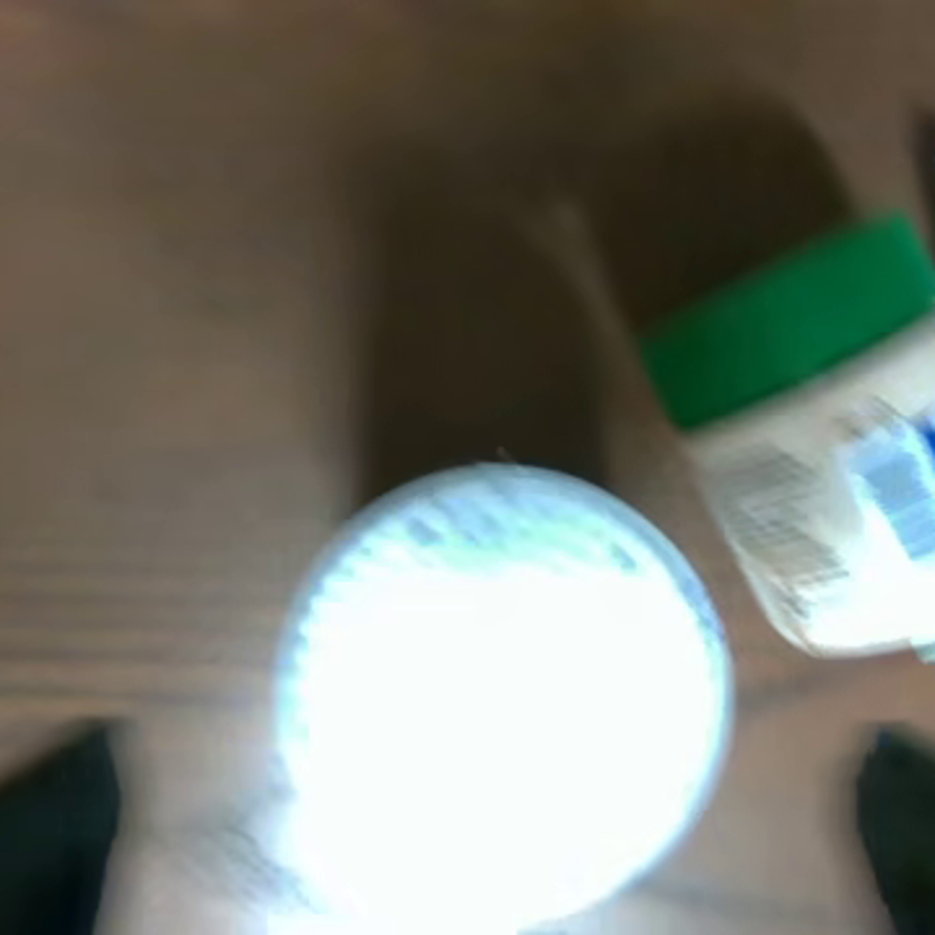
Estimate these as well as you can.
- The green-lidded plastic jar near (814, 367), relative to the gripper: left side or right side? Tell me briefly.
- Easy: right.
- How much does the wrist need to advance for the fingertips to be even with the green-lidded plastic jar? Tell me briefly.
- I'd say 8.6 cm.
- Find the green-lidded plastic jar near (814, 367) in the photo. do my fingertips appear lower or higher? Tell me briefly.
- In the photo, the fingertips appear lower than the green-lidded plastic jar near (814, 367).
